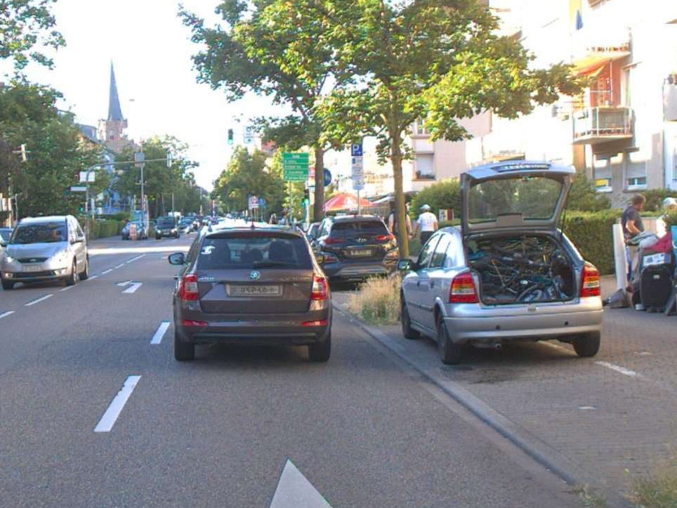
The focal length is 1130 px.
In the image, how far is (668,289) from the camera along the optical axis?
667 inches

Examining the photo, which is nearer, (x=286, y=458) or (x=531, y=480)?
(x=531, y=480)

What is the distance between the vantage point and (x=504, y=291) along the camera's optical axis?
12283mm

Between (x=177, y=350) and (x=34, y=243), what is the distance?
53.6ft

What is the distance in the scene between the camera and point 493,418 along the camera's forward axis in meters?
8.99

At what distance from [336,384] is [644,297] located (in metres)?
7.63

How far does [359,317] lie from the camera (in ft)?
59.2

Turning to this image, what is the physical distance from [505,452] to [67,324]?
10.1 m

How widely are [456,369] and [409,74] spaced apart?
7.33 metres

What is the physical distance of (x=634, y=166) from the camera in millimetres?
41192

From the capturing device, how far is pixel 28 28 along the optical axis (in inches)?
995

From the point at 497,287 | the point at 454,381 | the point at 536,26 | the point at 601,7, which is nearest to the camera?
the point at 454,381

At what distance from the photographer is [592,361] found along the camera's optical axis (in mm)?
11749

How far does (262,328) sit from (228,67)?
24.8 meters

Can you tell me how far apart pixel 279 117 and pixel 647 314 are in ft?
69.7

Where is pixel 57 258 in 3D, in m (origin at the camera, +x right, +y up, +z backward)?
(-7.01, -0.12, -27.82)

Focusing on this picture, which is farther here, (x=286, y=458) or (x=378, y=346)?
(x=378, y=346)

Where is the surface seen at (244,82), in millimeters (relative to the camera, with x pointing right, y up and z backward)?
(-2984, 5140, -35522)

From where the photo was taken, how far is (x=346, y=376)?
36.6 feet

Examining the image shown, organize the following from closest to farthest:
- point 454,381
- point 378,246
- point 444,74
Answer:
point 454,381 < point 444,74 < point 378,246

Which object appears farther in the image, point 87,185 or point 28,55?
point 87,185

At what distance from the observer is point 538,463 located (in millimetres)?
7334

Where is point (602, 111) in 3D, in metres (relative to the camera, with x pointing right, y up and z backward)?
(9.30, 4.81, -40.85)
